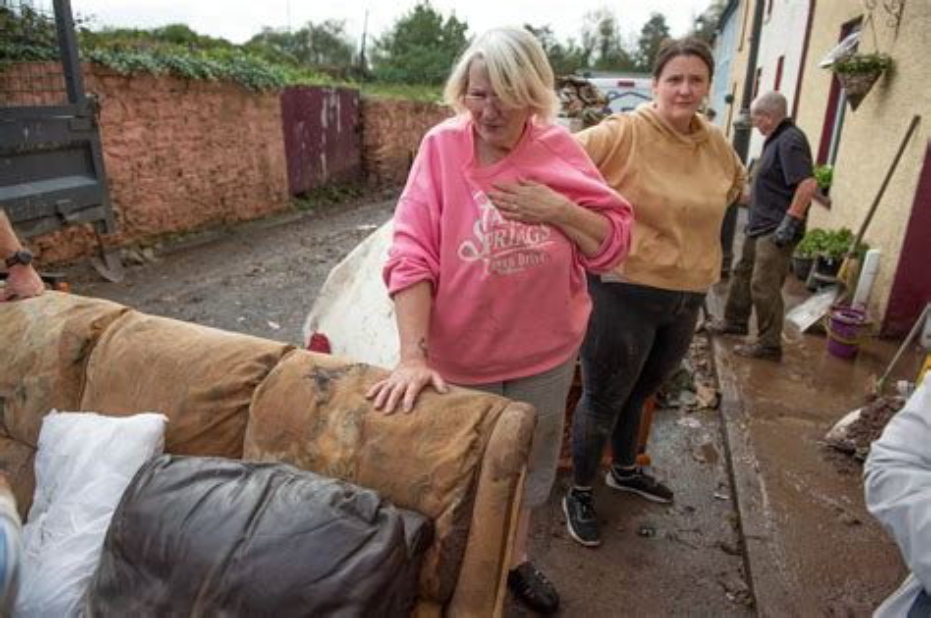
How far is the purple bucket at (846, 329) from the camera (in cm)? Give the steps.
Edge pixels: (846, 305), (846, 360)
Actual size ~ 39.1 cm
Size in pixels = 360 - 305 = 55 px
Focal length ~ 650 px
Depth = focal length * actual size / size in pixels = 650 * 39.1 / 55 = 462.1 cm
